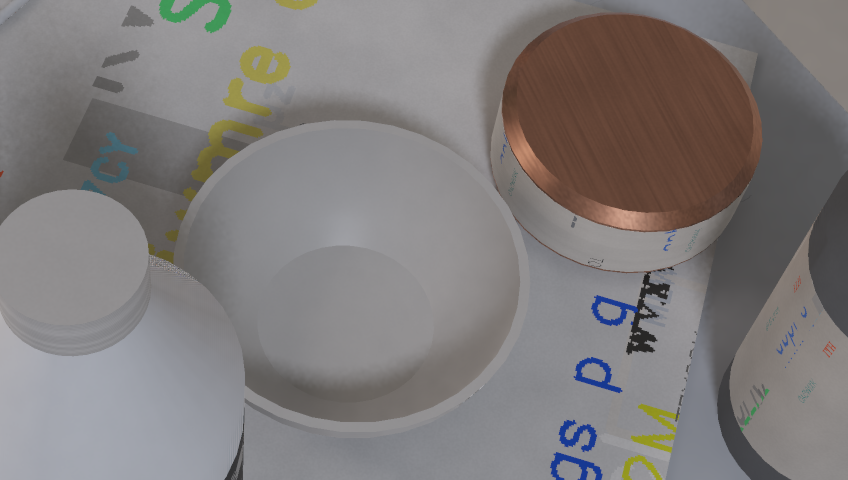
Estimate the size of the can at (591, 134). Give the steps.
Physical size ~ 8.3 cm
Edges: (498, 111), (752, 174)
Apparent size = sqrt((752 - 498)**2 + (174 - 111)**2) = 262 px
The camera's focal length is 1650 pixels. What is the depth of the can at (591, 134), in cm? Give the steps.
Distance = focal length * physical size / apparent size = 1650 * 8.3 / 262 = 52.3 cm
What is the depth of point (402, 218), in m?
0.523
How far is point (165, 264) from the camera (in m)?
0.371
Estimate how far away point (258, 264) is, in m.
0.515
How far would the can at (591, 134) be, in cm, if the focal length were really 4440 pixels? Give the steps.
Distance = focal length * physical size / apparent size = 4440 * 8.3 / 262 = 140.7 cm
